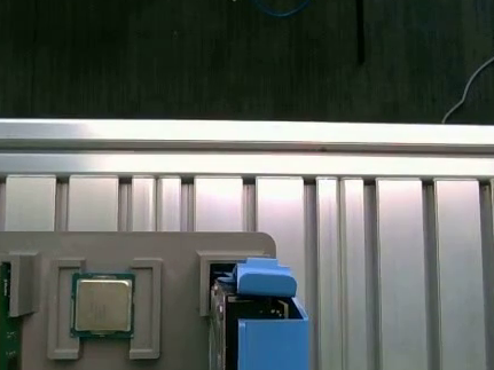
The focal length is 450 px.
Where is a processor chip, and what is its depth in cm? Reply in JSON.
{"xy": [102, 296], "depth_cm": 26.3}
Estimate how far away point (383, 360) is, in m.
0.29
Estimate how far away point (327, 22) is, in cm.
116.1
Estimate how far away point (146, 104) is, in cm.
110.7
